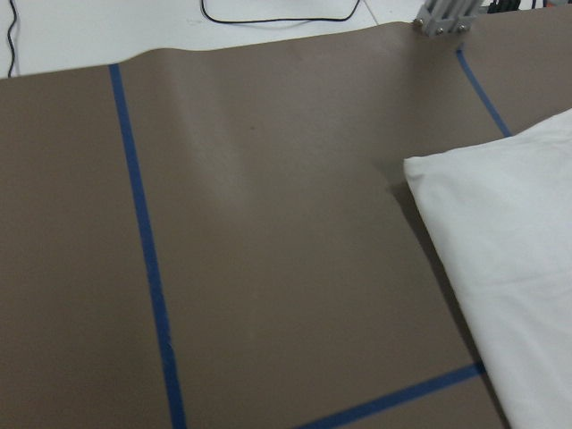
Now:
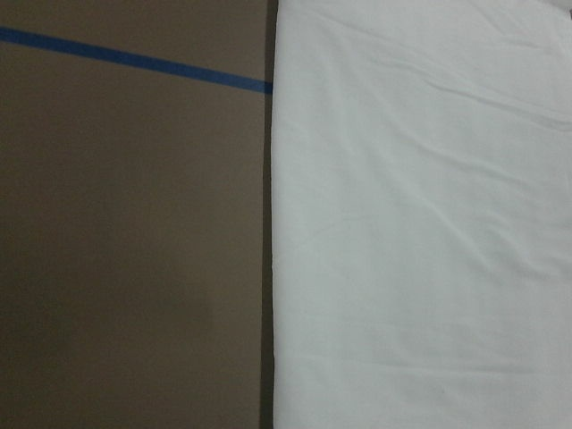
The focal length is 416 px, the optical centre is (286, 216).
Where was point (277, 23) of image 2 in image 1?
[462, 320]
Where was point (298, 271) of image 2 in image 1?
out of view
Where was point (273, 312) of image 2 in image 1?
out of view
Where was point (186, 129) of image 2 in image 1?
out of view
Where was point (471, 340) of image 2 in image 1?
out of view
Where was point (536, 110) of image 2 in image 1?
out of view
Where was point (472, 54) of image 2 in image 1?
out of view
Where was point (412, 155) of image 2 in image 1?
out of view
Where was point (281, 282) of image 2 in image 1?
out of view
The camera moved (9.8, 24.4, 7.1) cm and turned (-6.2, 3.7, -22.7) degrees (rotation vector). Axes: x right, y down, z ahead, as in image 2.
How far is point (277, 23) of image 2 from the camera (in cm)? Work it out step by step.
In image 1: (462, 320)
Lens distortion: small
Without the rotation = (462, 320) rotated by (6.2, -3.7, 22.7) degrees = (385, 324)
Parallax in y = 324 - 23 = 301 px
Pixels from centre = 324 - 216 = 108 px
Depth = (focal length × move down - pixels from centre × move ahead) / parallax = (416 × 24.4 - 108 × 7.1) / 301 = (10150.4 - 766.8) / 301 = 9383.6 / 301 = 31.2 cm
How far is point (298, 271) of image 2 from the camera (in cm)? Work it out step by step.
In image 1: out of view, so can't triangulate
Depth by eye ≈ 26.4 cm
